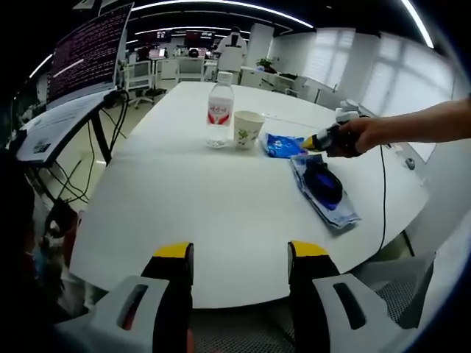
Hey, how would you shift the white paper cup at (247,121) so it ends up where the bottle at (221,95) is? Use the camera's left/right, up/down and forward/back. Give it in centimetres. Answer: 5.3 cm left, 4.3 cm up and 4.2 cm back.
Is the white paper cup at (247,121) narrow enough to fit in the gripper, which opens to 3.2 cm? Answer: Nope.
